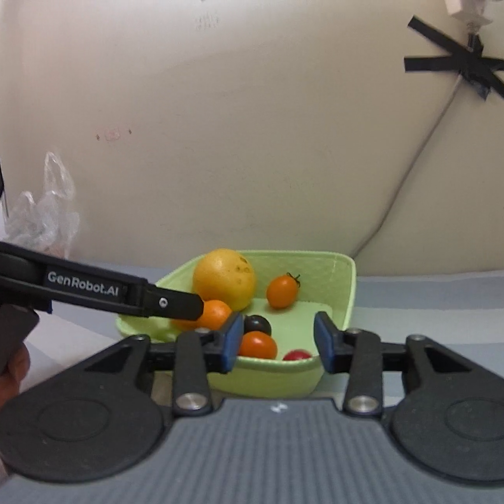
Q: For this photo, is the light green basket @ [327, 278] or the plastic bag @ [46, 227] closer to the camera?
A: The light green basket
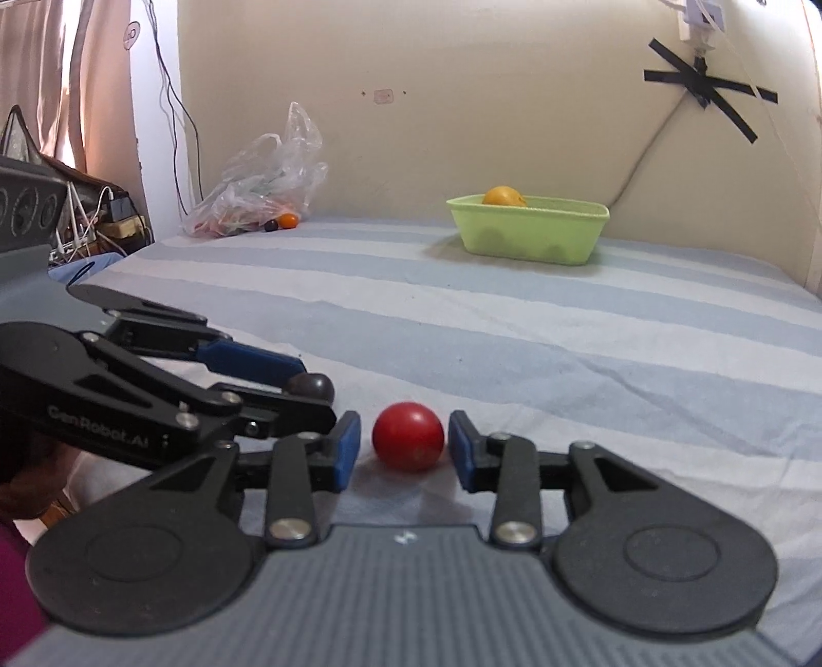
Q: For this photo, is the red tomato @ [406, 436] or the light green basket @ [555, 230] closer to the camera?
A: The red tomato
